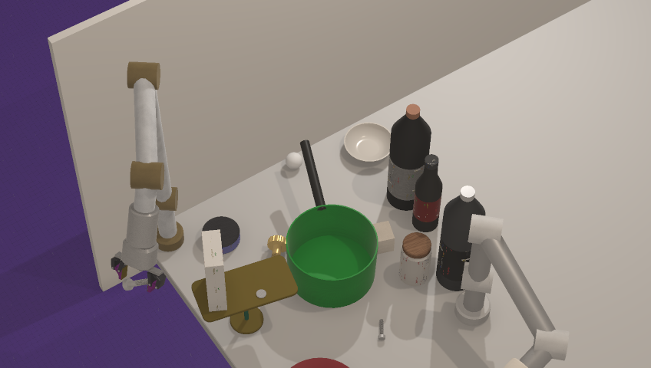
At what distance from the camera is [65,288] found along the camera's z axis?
3.970m

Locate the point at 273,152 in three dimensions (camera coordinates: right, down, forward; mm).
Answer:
(-140, -86, 3973)

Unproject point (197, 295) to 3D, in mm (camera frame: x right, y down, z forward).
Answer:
(-267, 233, 3077)

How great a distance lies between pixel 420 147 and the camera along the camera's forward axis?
319.4 cm

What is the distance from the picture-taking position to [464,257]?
123.53 inches

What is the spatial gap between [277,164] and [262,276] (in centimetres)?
42.2

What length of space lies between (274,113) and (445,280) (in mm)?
835

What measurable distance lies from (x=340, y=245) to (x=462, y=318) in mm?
330

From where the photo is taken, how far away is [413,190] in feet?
10.877

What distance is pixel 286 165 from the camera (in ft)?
11.263

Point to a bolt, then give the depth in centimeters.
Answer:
(131, 284), 286.0 centimeters

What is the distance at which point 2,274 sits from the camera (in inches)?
157.34

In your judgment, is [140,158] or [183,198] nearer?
[140,158]

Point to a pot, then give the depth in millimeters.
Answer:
(330, 248), 3305 millimeters

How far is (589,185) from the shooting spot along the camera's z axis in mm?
3423

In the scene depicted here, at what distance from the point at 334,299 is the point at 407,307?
164 millimetres

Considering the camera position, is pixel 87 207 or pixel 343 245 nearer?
pixel 343 245

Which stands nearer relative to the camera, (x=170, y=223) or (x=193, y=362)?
(x=170, y=223)

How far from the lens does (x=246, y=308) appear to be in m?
3.058
